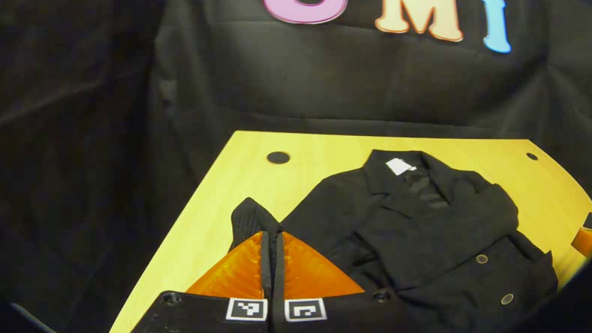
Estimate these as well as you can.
<question>Please determine how far apart the spot at 460,73 and the yellow wooden tabletop at pixel 216,195 are.</question>
<answer>0.863 meters</answer>
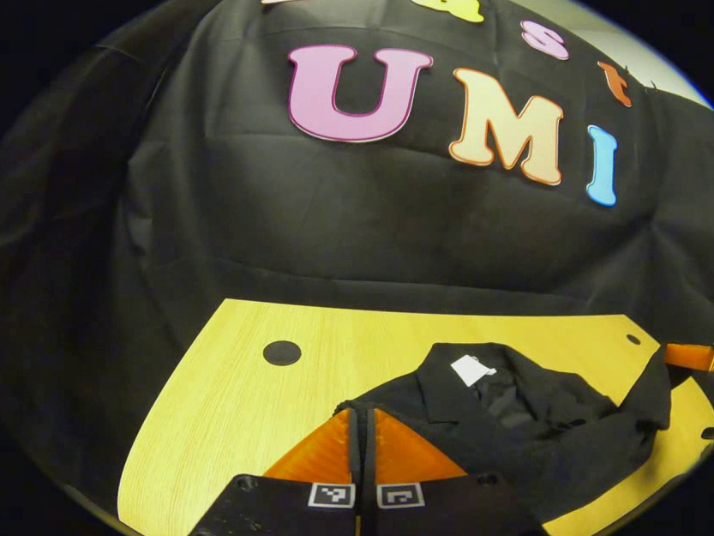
<question>Please determine how far apart the black garment at pixel 545,427 and the bench at pixel 228,382 are.</question>
<answer>0.366 meters</answer>
